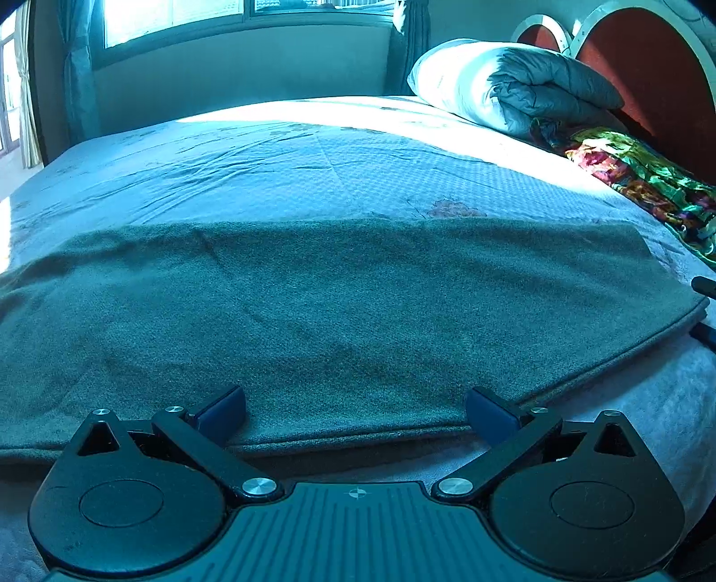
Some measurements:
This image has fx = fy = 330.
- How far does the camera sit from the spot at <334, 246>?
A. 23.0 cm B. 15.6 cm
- A
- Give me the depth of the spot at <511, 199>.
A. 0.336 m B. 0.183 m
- A
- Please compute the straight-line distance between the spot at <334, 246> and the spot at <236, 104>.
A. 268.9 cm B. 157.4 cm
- B
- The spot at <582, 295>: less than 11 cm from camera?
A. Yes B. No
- B
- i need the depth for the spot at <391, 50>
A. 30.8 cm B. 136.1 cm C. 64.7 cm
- B
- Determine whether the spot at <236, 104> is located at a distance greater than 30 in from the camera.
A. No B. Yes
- B
